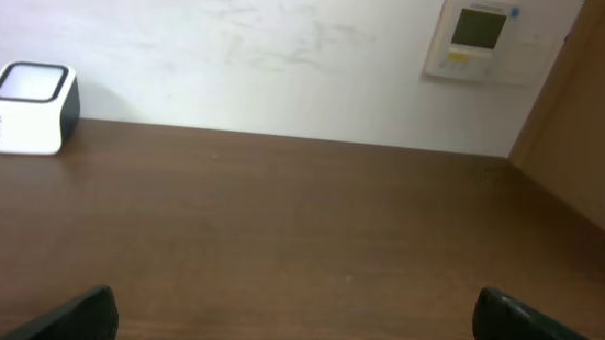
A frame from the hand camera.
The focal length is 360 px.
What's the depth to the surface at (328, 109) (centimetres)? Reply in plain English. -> Measured from the camera, the surface at (328, 109) is 65.0 cm away.
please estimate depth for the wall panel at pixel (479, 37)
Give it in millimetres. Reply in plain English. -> The z-distance from the camera to the wall panel at pixel (479, 37) is 641 mm.
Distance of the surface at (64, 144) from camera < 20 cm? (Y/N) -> N
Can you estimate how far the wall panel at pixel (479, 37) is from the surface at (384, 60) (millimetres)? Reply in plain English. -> distance from the surface at (384, 60) to the wall panel at pixel (479, 37) is roughly 175 mm
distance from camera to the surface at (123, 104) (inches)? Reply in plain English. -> The depth of the surface at (123, 104) is 22.8 in.
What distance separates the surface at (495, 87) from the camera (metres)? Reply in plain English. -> Seen from the camera, the surface at (495, 87) lies at a depth of 0.693 m.
